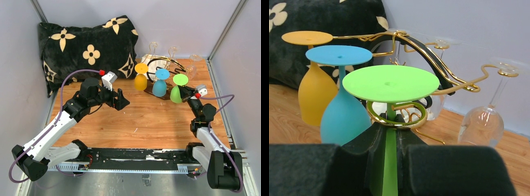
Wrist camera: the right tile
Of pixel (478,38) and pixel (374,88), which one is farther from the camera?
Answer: pixel (478,38)
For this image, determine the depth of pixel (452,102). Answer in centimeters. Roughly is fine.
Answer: 62
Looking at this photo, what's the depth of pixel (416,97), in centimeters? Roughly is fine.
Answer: 10
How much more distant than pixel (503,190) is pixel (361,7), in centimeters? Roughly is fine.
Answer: 45
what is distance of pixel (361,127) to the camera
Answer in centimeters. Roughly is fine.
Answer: 21
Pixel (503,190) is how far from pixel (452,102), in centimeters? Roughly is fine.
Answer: 62
